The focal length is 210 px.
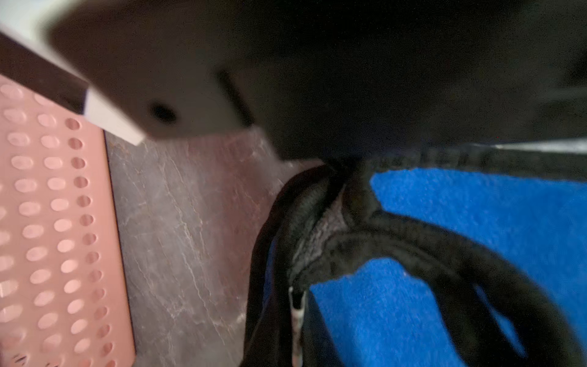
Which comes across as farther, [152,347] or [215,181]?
[152,347]

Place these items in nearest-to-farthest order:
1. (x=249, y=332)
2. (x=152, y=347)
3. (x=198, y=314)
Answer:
1. (x=249, y=332)
2. (x=198, y=314)
3. (x=152, y=347)

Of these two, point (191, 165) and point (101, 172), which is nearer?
point (191, 165)

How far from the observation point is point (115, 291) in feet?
0.599

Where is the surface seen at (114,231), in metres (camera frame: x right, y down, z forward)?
(-0.161, 0.043, 0.187)

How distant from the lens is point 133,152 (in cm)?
18.0

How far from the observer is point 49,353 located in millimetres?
141

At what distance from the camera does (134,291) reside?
0.192m

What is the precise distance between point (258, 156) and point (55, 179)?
15.4 centimetres

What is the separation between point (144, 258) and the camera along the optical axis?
0.184 meters

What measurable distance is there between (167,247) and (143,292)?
0.053 metres

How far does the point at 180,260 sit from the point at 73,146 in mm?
122

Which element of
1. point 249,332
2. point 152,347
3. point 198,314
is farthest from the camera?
point 152,347

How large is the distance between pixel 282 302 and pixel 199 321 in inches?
5.06

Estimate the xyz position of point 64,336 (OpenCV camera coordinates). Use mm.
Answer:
(-165, 105, 149)

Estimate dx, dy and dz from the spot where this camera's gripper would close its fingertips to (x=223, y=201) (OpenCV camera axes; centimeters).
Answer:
(-5.1, -3.7, 5.8)

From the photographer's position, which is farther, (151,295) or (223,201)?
(151,295)

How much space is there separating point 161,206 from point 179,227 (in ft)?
0.079

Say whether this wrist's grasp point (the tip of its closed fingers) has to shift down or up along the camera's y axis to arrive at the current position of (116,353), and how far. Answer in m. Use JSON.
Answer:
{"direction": "down", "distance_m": 0.088}

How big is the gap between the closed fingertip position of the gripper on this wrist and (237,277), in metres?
0.073

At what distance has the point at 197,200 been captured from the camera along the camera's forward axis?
0.161m

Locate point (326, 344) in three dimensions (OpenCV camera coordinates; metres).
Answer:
(0.011, 0.046, 0.063)

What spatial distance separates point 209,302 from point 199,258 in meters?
0.034

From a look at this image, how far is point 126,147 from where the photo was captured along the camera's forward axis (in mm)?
182

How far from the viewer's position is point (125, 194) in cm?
18.7

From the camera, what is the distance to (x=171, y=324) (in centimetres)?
17.9
